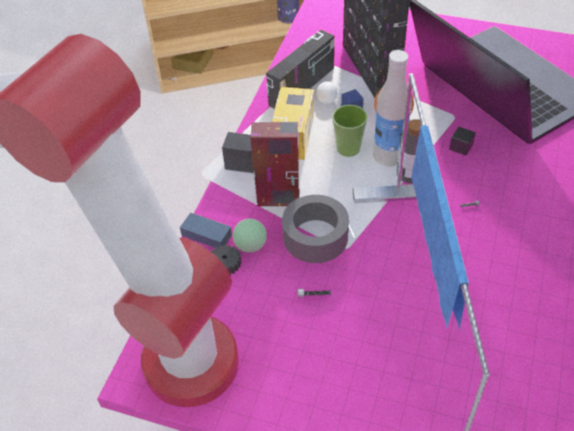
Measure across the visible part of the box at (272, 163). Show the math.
Physical span ≈ 7.7 cm
Opposite edges: (253, 164), (298, 163)
Apparent span = √((298 − 253)² + (164 − 163)²) = 45 px
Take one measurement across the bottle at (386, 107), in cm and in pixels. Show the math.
Physical span ≈ 4.8 cm
Opposite edges: (377, 106), (405, 109)
Apparent span = √((405 − 377)² + (109 − 106)²) = 28 px
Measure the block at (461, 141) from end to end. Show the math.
Physical span ≈ 4.5 cm
Opposite edges: (458, 152), (466, 129)
Apparent span = √((466 − 458)² + (152 − 129)²) = 24 px
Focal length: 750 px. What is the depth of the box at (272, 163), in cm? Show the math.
Depth = focal length × physical span ÷ apparent span = 750 × 7.7 ÷ 45 = 128.3 cm
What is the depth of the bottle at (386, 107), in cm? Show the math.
Depth = focal length × physical span ÷ apparent span = 750 × 4.8 ÷ 28 = 128.6 cm
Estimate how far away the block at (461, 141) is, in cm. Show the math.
Depth = focal length × physical span ÷ apparent span = 750 × 4.5 ÷ 24 = 140.6 cm
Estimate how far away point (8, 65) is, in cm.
262.6
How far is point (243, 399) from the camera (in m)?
1.094
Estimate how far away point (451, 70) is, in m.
1.477
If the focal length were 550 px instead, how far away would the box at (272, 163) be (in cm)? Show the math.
Depth = focal length × physical span ÷ apparent span = 550 × 7.7 ÷ 45 = 94.1 cm
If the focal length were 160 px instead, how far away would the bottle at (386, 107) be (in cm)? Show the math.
Depth = focal length × physical span ÷ apparent span = 160 × 4.8 ÷ 28 = 27.4 cm
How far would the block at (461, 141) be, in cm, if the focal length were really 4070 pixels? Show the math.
Depth = focal length × physical span ÷ apparent span = 4070 × 4.5 ÷ 24 = 763.1 cm
